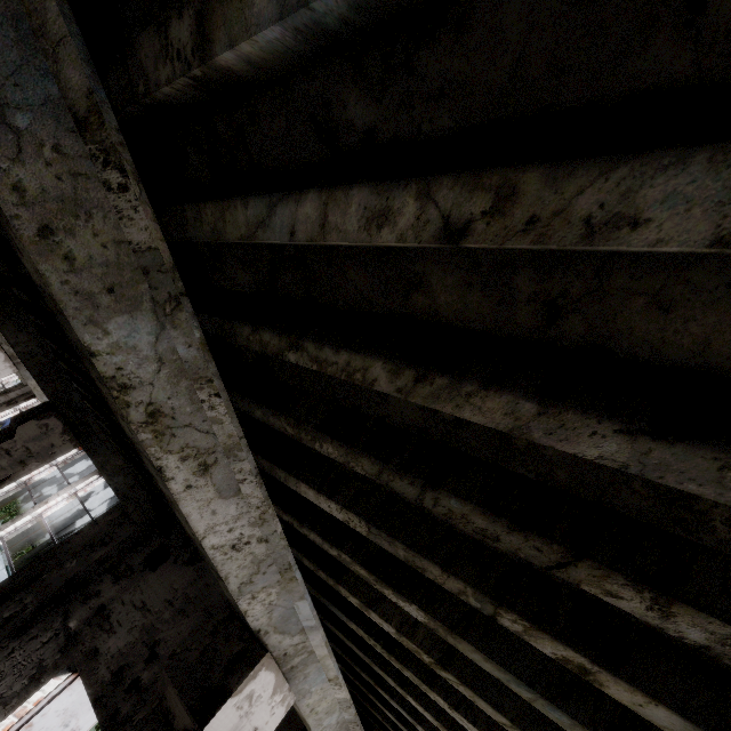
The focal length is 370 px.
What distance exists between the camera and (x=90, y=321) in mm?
1475

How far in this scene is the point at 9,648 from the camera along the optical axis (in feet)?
20.6

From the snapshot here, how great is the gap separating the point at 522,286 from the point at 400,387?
492 millimetres

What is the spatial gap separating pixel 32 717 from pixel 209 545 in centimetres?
695

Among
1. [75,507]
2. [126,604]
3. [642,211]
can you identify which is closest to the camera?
[642,211]

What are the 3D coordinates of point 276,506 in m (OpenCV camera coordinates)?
(-0.67, 1.07, 2.76)

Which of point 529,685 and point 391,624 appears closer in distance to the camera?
point 529,685

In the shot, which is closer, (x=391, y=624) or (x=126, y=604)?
(x=391, y=624)

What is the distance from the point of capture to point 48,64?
1.17 m

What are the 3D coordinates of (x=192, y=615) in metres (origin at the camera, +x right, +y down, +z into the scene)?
(-2.98, 4.30, 6.29)

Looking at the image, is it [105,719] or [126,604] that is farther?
[126,604]

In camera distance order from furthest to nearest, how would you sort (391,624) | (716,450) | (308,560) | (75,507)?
(75,507) → (308,560) → (391,624) → (716,450)

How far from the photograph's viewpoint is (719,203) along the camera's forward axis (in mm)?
567

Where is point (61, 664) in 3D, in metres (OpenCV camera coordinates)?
(-4.94, 4.84, 5.93)

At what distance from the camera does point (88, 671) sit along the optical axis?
5781 mm

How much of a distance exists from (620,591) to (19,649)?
9389 mm

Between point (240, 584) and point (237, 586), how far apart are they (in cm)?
2

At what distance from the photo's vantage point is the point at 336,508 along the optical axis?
2.07m

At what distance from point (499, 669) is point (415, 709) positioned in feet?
7.07

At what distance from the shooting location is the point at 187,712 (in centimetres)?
238

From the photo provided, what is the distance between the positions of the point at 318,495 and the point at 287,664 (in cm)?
191

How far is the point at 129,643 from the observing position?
6.04 metres

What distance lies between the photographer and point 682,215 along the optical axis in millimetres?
599
